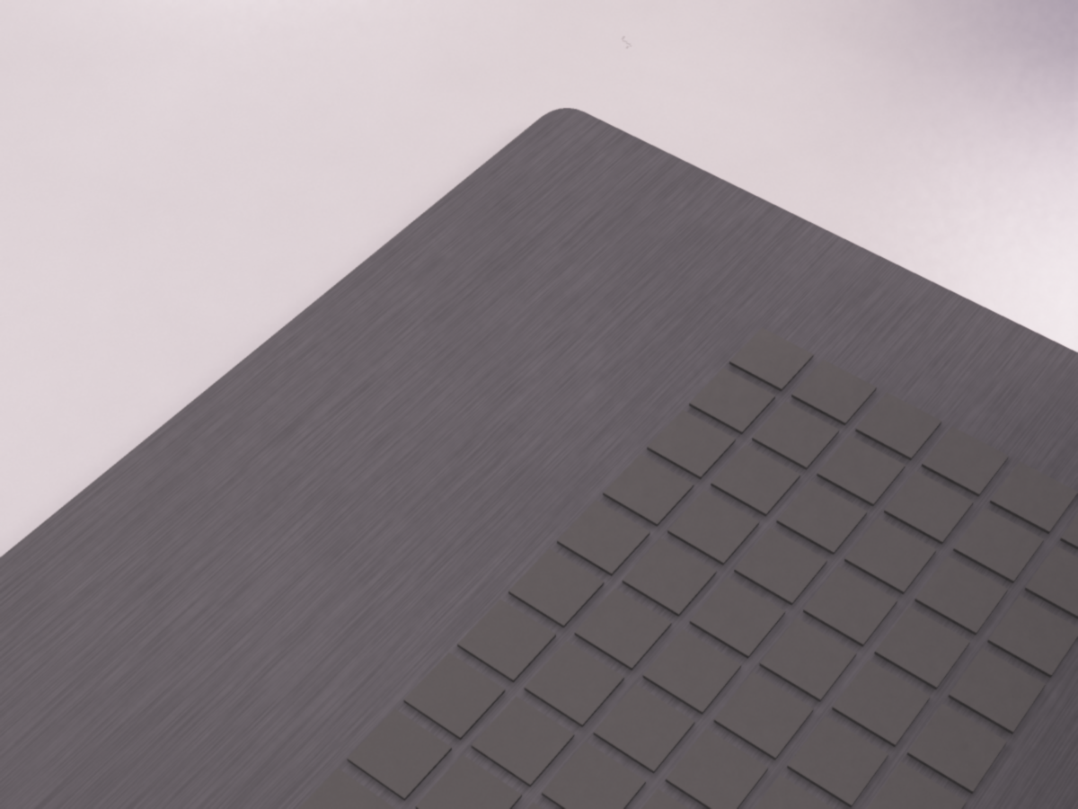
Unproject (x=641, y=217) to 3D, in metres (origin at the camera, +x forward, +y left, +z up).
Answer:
(0.519, -0.029, 0.053)

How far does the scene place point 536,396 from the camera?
0.470 metres

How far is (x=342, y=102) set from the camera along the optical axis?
56.9 centimetres

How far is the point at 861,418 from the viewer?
0.469 metres

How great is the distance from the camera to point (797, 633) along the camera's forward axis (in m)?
0.421

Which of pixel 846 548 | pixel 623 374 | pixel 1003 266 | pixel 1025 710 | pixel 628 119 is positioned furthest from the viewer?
pixel 628 119

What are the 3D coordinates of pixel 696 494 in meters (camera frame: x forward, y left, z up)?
(0.450, -0.039, -0.022)

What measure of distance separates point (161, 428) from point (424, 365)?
6.9cm

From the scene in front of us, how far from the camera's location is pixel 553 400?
0.470 m

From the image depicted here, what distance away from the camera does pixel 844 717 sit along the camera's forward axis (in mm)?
407

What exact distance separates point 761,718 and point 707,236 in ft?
0.522

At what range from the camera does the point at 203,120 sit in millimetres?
561

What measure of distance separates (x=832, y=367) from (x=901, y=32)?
0.172 meters

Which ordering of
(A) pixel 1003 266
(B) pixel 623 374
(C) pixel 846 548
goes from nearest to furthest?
1. (C) pixel 846 548
2. (B) pixel 623 374
3. (A) pixel 1003 266

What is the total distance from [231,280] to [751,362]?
147mm

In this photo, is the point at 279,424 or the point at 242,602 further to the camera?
the point at 279,424

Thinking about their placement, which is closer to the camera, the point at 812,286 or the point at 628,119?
the point at 812,286

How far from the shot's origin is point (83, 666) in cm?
41.0

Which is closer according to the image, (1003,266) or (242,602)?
(242,602)

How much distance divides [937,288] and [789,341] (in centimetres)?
4.8

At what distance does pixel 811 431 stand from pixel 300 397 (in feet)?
0.426

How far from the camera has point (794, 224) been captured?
519 millimetres

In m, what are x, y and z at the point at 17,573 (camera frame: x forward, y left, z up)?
(0.427, 0.121, -0.039)
